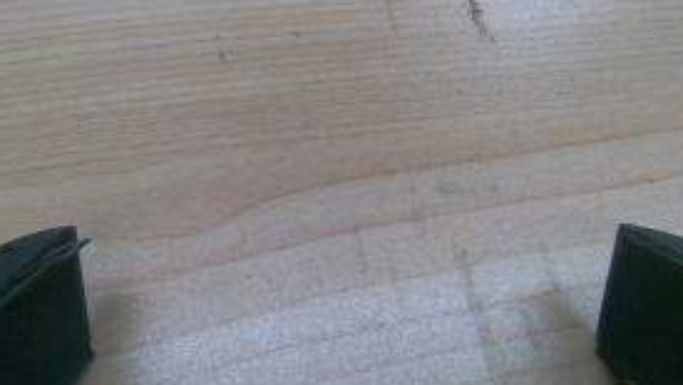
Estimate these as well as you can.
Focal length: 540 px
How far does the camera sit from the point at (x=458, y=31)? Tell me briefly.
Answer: The depth at the point at (x=458, y=31) is 13.7 cm.
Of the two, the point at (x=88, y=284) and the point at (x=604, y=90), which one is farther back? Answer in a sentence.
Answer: In terms of distance to the camera, between the point at (x=88, y=284) and the point at (x=604, y=90) the larger belongs to the point at (x=604, y=90).
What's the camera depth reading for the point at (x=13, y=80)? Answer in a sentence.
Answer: The range from the camera to the point at (x=13, y=80) is 11.9 cm.
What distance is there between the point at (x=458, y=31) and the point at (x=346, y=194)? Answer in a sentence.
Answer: The vector from the point at (x=458, y=31) to the point at (x=346, y=194) has a length of 5.4 cm.
